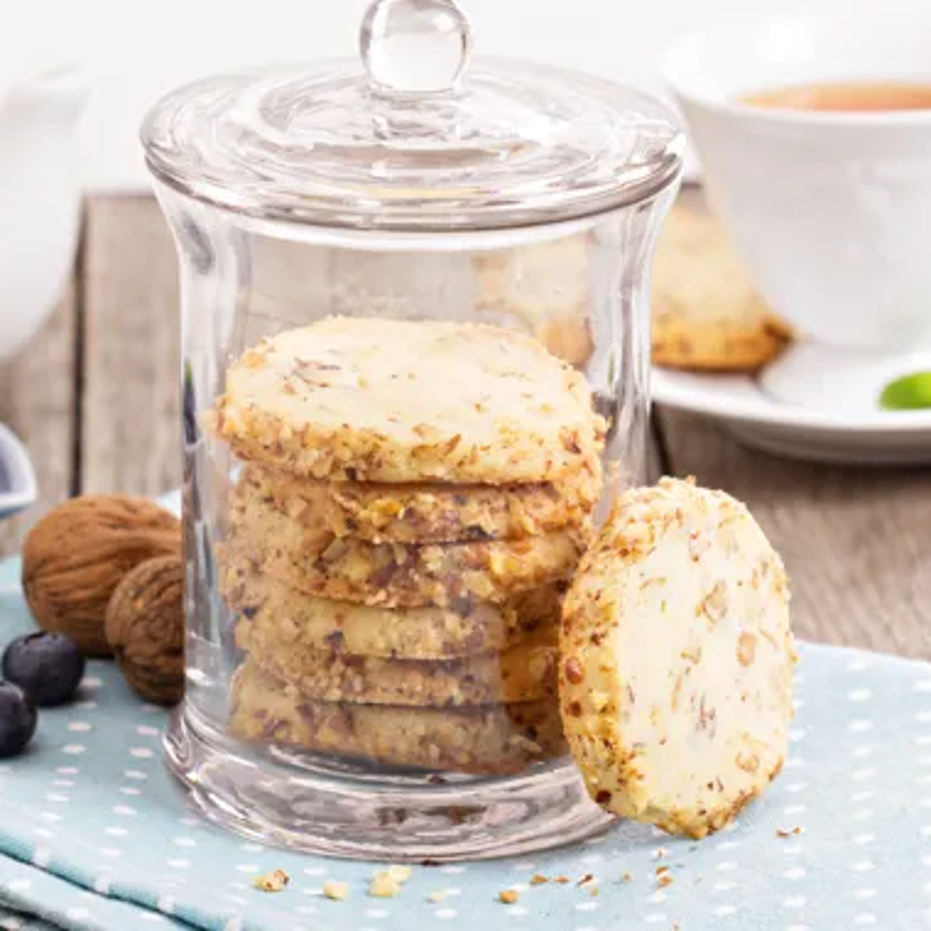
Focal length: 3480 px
what is distance of the walnut at (91,562) to the camera
Give it in meters.
0.612
What's the distance to the round nut cookie at (407,405) from the camera position (meters)?
0.535
The round nut cookie at (407,405) — real length (meters)?
0.058
How far does the round nut cookie at (407,405) sit from the walnut at (91,562) (meters)?
0.098
